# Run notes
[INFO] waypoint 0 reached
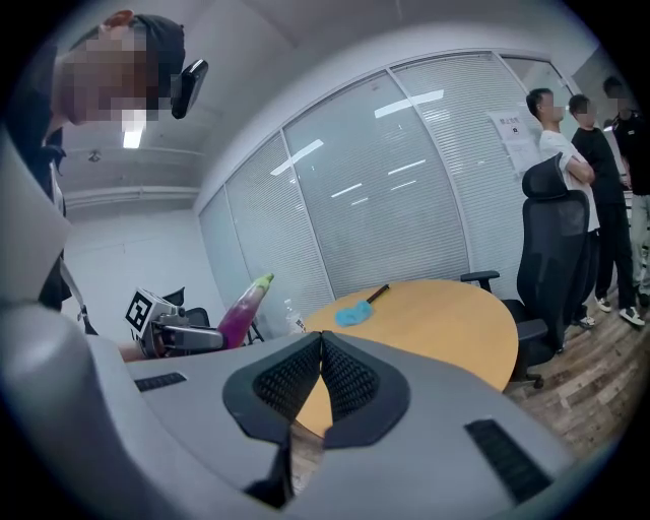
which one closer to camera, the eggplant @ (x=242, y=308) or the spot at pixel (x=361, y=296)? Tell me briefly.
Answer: The eggplant @ (x=242, y=308) is the nearer one.
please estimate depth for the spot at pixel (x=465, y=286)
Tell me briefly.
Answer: About 61.6 centimetres.
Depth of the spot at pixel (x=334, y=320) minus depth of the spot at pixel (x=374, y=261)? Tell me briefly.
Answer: Something like -33.4 centimetres.
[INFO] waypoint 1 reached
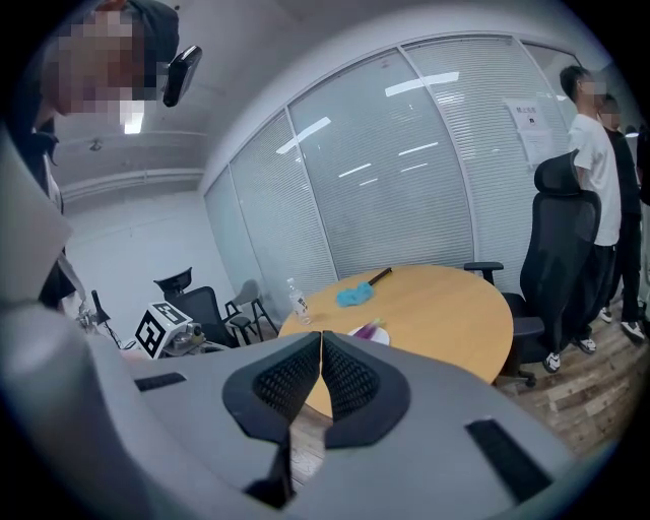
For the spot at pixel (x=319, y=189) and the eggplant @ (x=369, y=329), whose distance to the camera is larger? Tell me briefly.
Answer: The farther one is the spot at pixel (x=319, y=189).
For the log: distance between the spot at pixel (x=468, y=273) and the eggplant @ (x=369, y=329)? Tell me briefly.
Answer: It comes to 63.2 centimetres.
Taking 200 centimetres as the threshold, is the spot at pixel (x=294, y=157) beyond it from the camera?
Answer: no
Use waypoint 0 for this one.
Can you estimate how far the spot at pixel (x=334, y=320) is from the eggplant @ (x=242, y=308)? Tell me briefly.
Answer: Roughly 65.8 centimetres in a straight line.
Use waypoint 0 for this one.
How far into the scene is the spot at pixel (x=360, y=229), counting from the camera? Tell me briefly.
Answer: 114.8 centimetres.
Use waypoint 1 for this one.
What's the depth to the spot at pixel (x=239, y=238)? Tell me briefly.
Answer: About 200.7 centimetres.
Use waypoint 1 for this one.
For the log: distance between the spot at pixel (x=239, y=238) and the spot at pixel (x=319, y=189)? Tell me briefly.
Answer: Around 143.6 centimetres, point to point.
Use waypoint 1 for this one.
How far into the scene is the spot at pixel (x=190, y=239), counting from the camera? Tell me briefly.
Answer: Its depth is about 212.2 centimetres.
